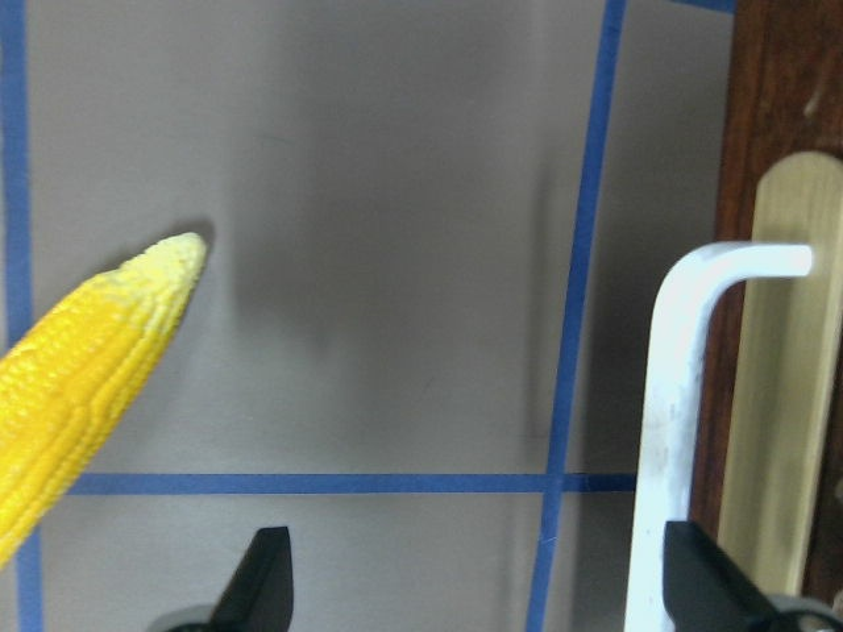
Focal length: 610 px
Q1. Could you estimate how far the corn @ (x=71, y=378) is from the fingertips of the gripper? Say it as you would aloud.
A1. six inches

